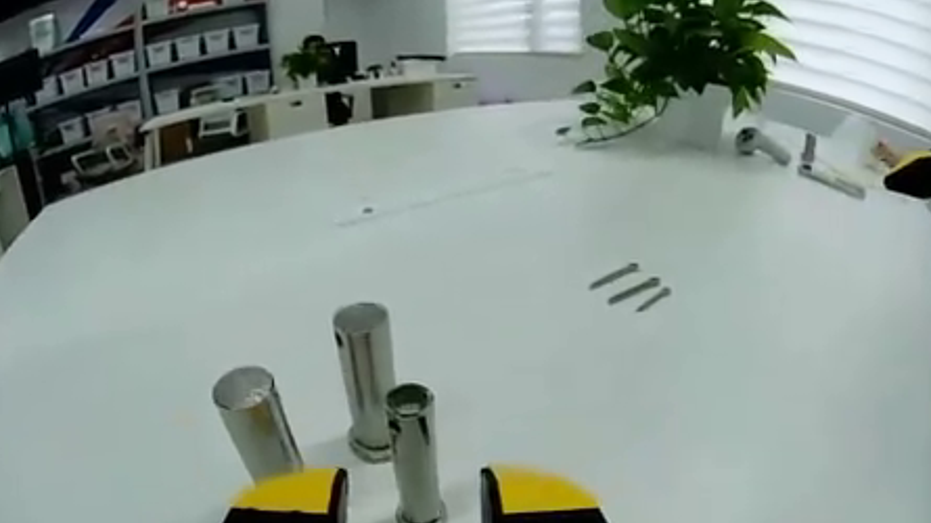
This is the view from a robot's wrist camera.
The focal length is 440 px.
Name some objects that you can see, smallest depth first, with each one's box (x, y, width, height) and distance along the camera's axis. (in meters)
silver metal cylinder: [211, 366, 92, 117]; 0.116 m
silver metal cylinder: [333, 303, 62, 159]; 0.146 m
green potted plant: [282, 33, 51, 55]; 3.018 m
white storage bin: [56, 117, 32, 27]; 3.692 m
white storage bin: [111, 50, 25, 29]; 3.741 m
white storage bin: [144, 42, 28, 25]; 3.881 m
white storage bin: [203, 29, 27, 25]; 4.160 m
white storage bin: [232, 23, 27, 27]; 4.288 m
white storage bin: [215, 73, 30, 27]; 4.434 m
white storage bin: [245, 71, 27, 23]; 4.587 m

